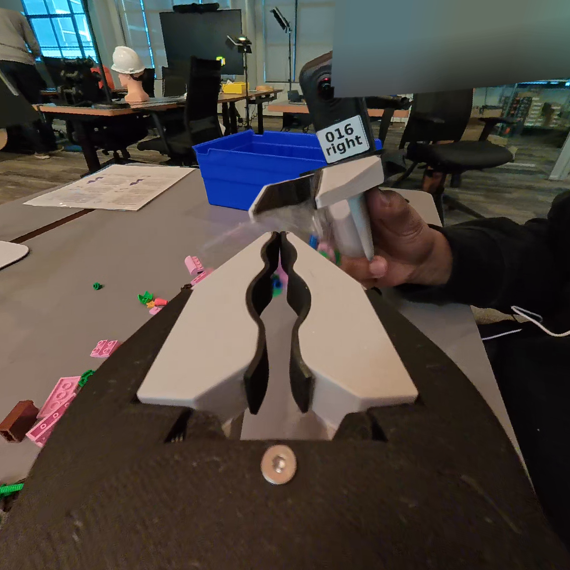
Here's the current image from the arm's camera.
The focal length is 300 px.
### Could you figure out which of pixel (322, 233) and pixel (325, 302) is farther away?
Pixel (322, 233).

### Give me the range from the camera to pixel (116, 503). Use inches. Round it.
2 inches.

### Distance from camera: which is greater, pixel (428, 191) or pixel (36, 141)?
Pixel (36, 141).

